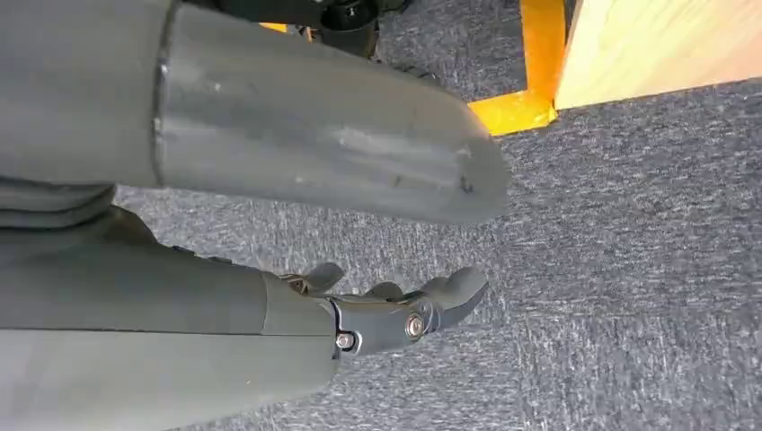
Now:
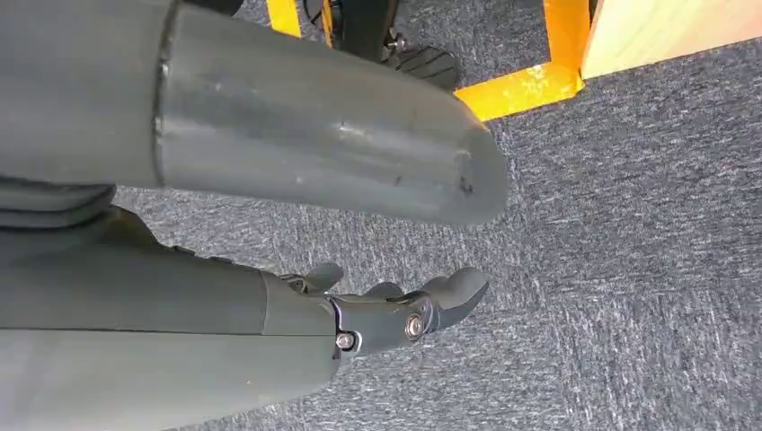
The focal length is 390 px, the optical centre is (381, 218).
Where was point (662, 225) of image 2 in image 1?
[621, 253]
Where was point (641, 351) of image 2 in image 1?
[595, 370]
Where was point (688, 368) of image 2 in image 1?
[637, 388]
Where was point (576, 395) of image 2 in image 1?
[534, 409]
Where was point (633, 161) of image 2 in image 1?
[598, 191]
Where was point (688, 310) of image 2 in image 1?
[640, 334]
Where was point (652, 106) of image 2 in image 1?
[618, 140]
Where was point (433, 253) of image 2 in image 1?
[406, 266]
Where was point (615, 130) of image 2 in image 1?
[584, 160]
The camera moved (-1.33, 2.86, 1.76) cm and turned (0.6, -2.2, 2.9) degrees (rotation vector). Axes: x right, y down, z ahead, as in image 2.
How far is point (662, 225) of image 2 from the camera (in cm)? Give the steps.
In image 1: (621, 253)
Lens distortion: small
With the camera's turn undone = (621, 253) rotated by (-0.6, 2.2, -2.9) degrees = (644, 245)
Parallax in y = 245 − 225 = 20 px
Pixels from centre = 245 − 218 = 27 px
Depth = (focal length × move down − pixels from centre × move ahead) ÷ parallax = (390 × 2.86 − 27 × 1.76) ÷ 20 = (1115.4 − 47.52) ÷ 20 = 1067.88 ÷ 20 = 53.4 cm
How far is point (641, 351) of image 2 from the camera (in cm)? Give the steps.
In image 1: (595, 370)
Lens distortion: small
With the camera's turn undone = (595, 370) rotated by (-0.6, 2.2, -2.9) degrees = (624, 367)
Parallax in x = 624 − 641 = -17 px
Pixels from centre = 624 − 381 = 243 px
Depth = (focal length × move right − pixels from centre × move ahead) ÷ parallax = (390 × (-1.33) − 243 × 1.76) ÷ (-17) = (-518.7 − 427.68) ÷ (-17) = -946.38 ÷ (-17) = 55.7 cm
